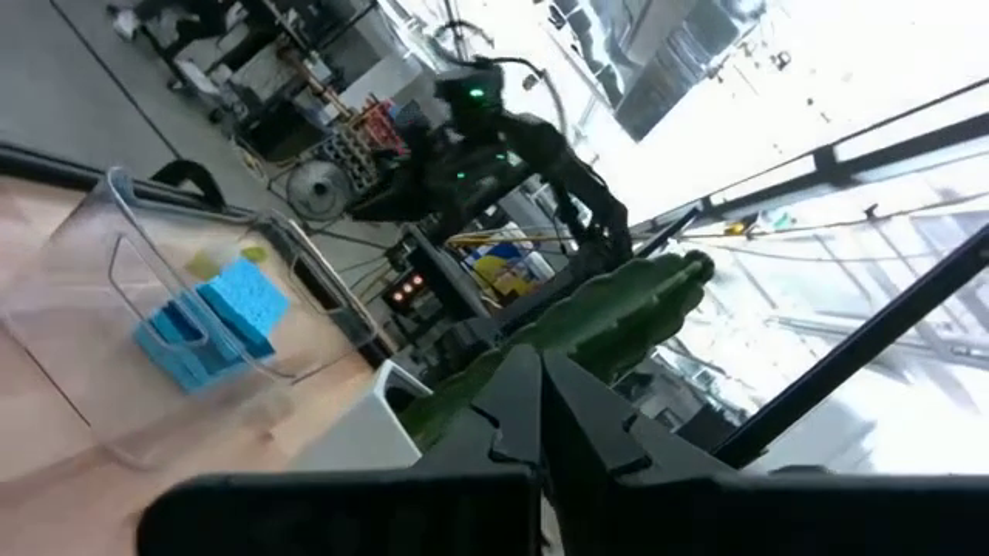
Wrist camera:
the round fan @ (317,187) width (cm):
39
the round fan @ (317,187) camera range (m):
3.12
